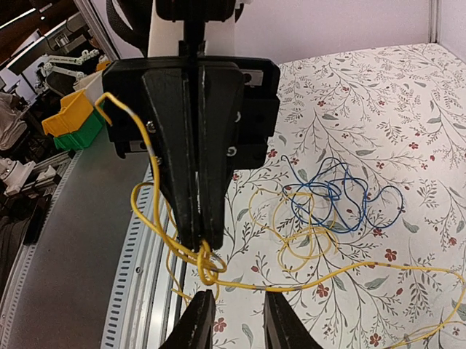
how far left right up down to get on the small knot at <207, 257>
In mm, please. left: 10 millimeters, up: 28 millimeters
